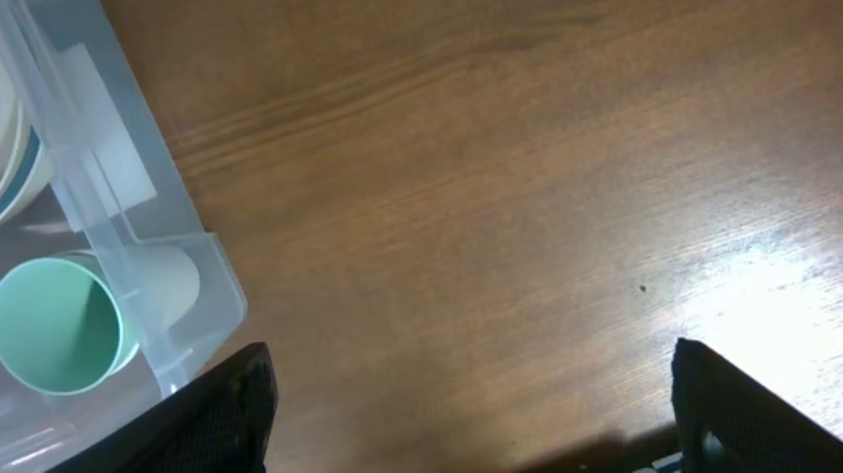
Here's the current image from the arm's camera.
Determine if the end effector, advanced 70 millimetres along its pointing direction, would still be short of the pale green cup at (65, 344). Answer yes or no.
yes

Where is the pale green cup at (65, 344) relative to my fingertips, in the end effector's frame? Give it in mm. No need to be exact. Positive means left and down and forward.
231, 141, 162

